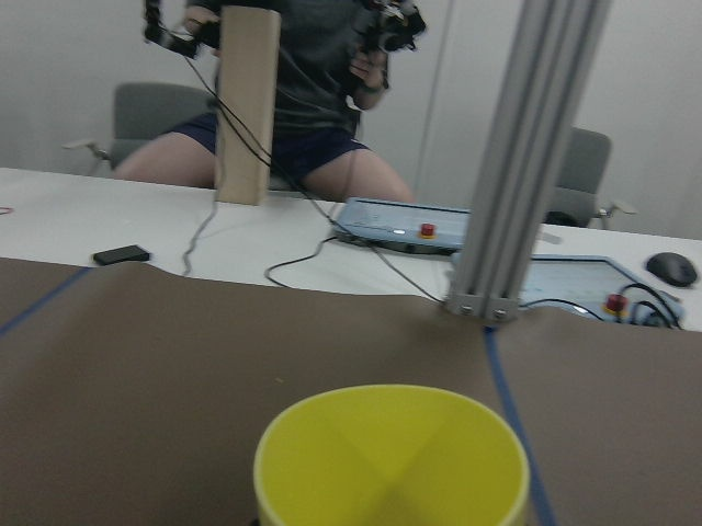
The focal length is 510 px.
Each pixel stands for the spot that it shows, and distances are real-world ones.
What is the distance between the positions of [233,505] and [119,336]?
20.8cm

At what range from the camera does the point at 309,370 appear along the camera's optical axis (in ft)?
1.315

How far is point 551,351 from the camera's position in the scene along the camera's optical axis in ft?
1.501

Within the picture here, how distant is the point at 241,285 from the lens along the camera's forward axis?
0.539 m

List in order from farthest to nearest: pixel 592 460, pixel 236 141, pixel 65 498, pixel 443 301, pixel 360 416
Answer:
pixel 236 141 > pixel 443 301 > pixel 592 460 > pixel 65 498 > pixel 360 416

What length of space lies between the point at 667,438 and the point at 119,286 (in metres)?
0.494

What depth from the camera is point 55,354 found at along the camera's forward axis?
402 millimetres

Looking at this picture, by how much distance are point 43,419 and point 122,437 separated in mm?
57

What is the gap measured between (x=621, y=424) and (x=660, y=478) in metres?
0.051

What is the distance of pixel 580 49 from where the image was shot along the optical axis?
0.417 m

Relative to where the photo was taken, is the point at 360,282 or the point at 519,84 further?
the point at 360,282

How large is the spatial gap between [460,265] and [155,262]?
0.437m

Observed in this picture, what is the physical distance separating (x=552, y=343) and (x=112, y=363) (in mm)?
378

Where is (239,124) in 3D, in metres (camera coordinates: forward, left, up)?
(0.924, 0.202, 0.256)

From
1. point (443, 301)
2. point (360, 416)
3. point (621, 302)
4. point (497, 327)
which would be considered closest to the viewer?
point (360, 416)

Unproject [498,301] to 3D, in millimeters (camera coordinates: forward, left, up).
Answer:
(492, -143, -35)

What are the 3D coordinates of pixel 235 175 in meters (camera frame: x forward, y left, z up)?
(0.945, 0.215, 0.166)

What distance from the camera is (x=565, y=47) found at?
41.7 cm

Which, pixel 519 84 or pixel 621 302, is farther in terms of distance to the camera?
pixel 621 302

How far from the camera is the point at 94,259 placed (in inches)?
25.05

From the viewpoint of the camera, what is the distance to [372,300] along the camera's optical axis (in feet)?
1.729

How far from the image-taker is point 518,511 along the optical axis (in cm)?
12.1

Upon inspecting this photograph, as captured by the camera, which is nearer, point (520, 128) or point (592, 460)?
point (592, 460)
